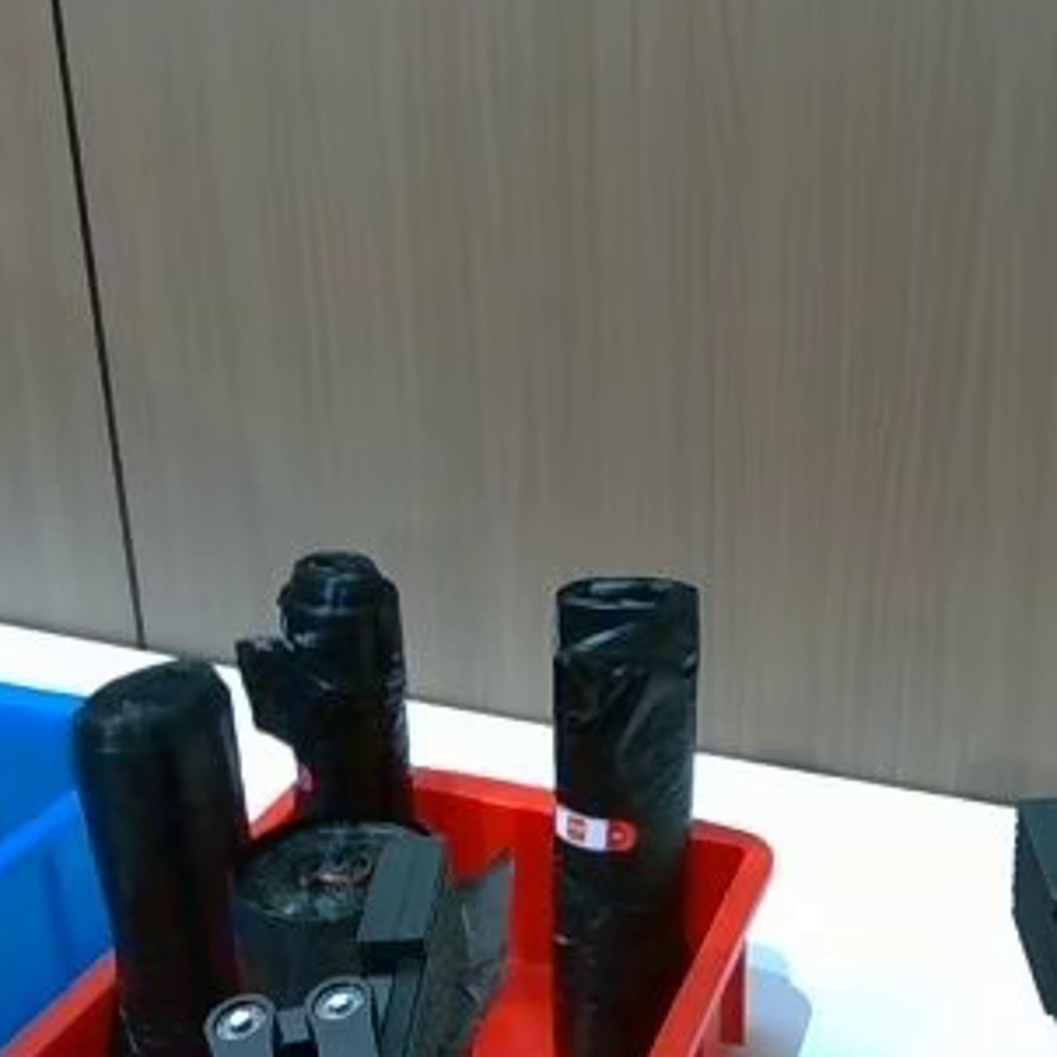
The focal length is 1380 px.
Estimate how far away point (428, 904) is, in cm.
14.7
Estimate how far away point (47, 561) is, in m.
0.74
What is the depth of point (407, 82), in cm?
60.2
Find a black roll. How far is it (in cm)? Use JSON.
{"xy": [628, 635], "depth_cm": 41.8}
